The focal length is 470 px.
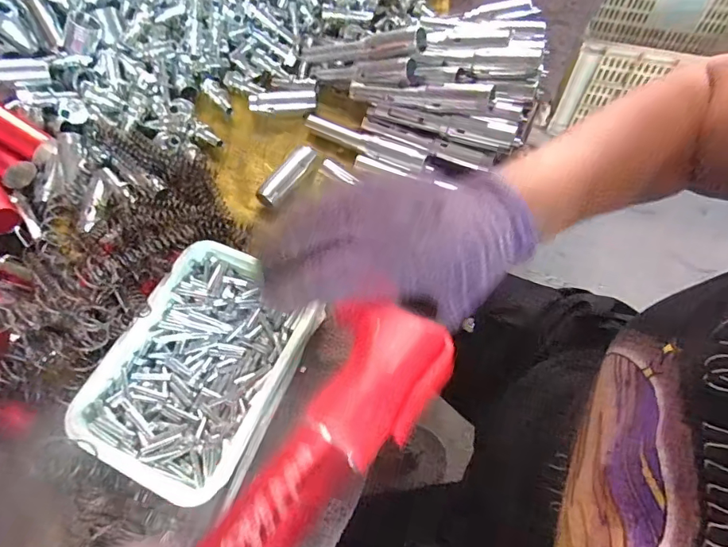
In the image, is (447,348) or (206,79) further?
(206,79)

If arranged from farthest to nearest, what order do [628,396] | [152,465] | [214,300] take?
[214,300]
[152,465]
[628,396]

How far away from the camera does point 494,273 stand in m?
0.25

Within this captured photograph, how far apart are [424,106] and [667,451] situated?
34.7cm

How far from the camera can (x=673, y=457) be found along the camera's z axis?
21.2cm

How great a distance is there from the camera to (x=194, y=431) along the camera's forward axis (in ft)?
1.13

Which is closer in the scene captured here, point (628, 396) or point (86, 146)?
point (628, 396)

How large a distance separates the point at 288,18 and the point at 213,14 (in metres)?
0.08

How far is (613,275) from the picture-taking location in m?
1.13

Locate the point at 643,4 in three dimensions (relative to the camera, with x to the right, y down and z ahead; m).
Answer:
(0.721, -0.694, 1.210)

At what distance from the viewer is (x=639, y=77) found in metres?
1.03

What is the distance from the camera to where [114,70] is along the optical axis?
47.5cm

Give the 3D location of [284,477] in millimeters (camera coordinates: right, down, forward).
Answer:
(-30, 76, 175)

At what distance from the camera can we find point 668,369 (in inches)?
9.29

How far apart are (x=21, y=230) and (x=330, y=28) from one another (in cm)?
38.4

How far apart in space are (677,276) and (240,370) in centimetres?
109.7

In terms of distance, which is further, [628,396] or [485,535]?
[485,535]

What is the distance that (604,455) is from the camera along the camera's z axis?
0.803ft

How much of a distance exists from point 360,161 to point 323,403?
0.30m

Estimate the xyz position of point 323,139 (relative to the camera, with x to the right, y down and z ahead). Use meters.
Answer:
(-0.041, -0.138, 0.483)

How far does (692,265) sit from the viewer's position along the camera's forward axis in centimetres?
107.5

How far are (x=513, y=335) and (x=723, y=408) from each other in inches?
11.17

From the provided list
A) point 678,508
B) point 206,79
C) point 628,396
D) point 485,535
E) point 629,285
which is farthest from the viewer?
point 629,285
